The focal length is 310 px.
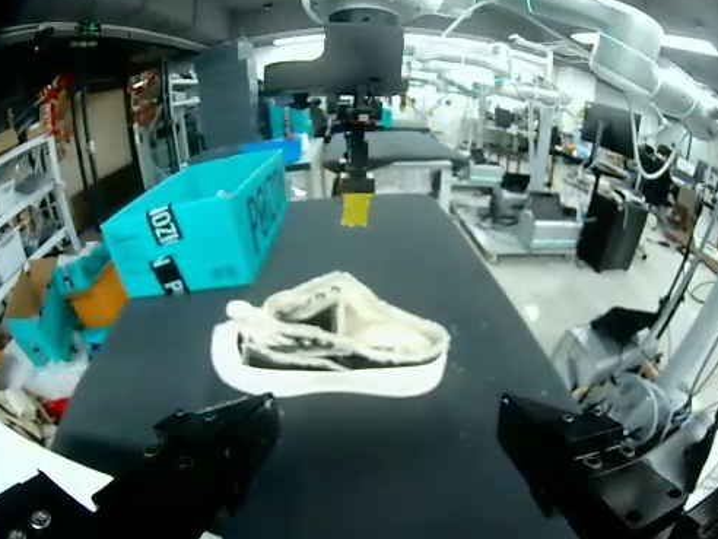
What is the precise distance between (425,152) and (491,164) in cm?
207.2

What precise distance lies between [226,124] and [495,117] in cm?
300.9

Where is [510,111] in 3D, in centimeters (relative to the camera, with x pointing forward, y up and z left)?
(300.6, 191.4, -173.3)

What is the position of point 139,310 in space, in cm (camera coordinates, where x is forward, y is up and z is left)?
(45.2, -6.5, 40.0)

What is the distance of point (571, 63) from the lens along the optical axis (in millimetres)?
3394

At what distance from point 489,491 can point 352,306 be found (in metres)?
0.230

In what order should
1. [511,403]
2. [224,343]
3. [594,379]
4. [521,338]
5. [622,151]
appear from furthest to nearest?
[622,151], [594,379], [521,338], [224,343], [511,403]

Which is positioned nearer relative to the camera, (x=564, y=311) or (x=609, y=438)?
(x=609, y=438)

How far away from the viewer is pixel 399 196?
33.24 inches

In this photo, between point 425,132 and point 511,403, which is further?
point 425,132

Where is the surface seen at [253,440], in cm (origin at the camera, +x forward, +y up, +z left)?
(7.9, -5.0, 3.3)

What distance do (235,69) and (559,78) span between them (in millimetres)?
5245

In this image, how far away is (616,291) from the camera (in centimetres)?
153.5

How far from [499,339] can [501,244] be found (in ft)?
5.808

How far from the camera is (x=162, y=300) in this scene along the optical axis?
0.475 m

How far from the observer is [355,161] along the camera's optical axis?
0.219 metres

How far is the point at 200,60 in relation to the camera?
1.259 m

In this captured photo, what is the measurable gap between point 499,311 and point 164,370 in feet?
1.553

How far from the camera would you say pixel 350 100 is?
22.6 cm

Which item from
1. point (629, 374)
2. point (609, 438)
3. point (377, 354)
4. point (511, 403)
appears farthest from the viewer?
point (629, 374)

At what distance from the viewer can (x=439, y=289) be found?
45.5 centimetres

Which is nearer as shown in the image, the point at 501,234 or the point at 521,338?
the point at 521,338

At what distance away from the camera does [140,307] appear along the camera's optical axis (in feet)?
1.507
